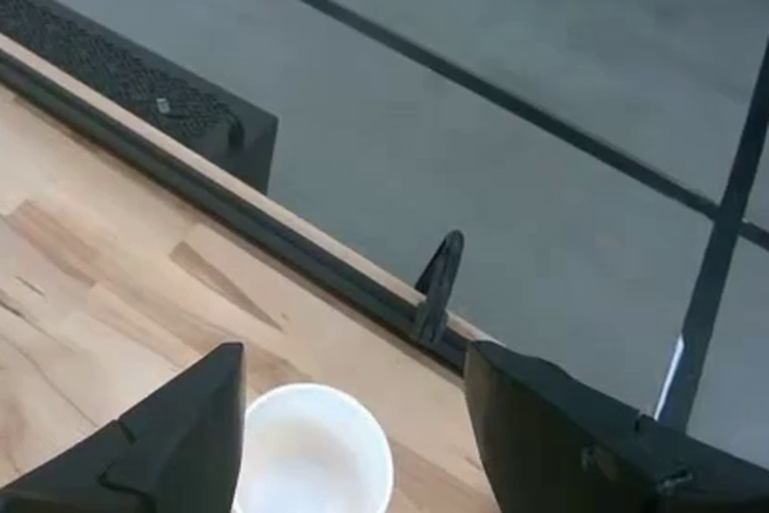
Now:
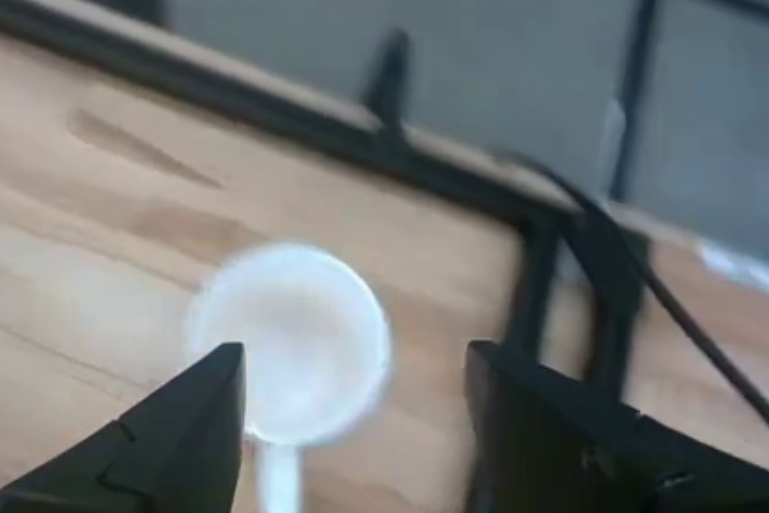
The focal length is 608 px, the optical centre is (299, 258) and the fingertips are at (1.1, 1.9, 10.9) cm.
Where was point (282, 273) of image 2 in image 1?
[315, 409]
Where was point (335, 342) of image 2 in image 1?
[347, 484]
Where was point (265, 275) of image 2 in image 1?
[300, 408]
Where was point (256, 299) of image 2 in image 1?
[288, 428]
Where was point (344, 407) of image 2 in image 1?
out of view
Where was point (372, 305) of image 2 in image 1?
[385, 454]
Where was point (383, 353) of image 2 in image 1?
[386, 501]
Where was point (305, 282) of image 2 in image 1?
[332, 422]
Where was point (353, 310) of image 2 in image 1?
[369, 456]
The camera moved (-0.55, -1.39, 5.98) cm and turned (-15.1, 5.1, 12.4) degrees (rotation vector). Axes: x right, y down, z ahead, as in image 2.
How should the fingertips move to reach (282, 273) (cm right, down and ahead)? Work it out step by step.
Same point in image 1: (315, 409)
Lens distortion: small
Corrected for the turn = (315, 409) rotated by (15.1, -5.1, -12.4) degrees = (275, 246)
Disparity in y = 246 - 273 = -27 px
Pixels from centre = 246 - 258 = -12 px
Depth = (focal length · move down - pixels from centre · move ahead) / disparity = (608 · (-1.39) - (-12) · 5.98) / (-27) = (-845.12 - (-71.76)) / (-27) = -773.36 / (-27) = 28.6 cm
Right of the camera = (x - centre x) · depth / focal length = (282 - 299) · 28.6 / 608 = -0.8 cm
Down from the camera = (y - centre y) · depth / focal length = (273 - 258) · 28.6 / 608 = 0.7 cm
Offset = (right, down, depth) - fingertips = (-0.8, 0.7, 28.6) - (1.1, 1.9, 10.9) = (-1.9, -1.2, 17.7) cm
Between the fingers? no
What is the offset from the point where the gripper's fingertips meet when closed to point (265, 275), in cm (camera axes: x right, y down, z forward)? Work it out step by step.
Same point in image 1: (300, 408)
Lens distortion: small
Corrected for the turn = (300, 408) rotated by (15.1, -5.1, -12.4) degrees = (261, 248)
Disparity in y = 248 - 275 = -27 px
Pixels from centre = 248 - 258 = -10 px
Depth = (focal length · move down - pixels from centre · move ahead) / disparity = (608 · (-1.39) - (-10) · 5.98) / (-27) = (-845.12 - (-59.8)) / (-27) = -785.32 / (-27) = 29.1 cm
Right of the camera = (x - centre x) · depth / focal length = (265 - 299) · 29.1 / 608 = -1.6 cm
Down from the camera = (y - centre y) · depth / focal length = (275 - 258) · 29.1 / 608 = 0.8 cm
Offset = (right, down, depth) - fingertips = (-1.6, 0.8, 29.1) - (1.1, 1.9, 10.9) = (-2.7, -1.1, 18.2) cm
Between the fingers? no
